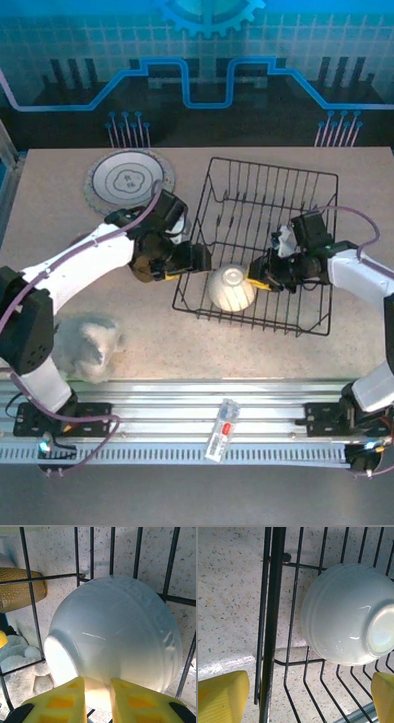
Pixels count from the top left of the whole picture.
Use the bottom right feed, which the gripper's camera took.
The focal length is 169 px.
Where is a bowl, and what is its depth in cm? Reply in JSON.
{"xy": [351, 610], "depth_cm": 13.6}
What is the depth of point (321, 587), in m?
0.15
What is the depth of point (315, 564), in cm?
19.8
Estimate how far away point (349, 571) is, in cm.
15.2
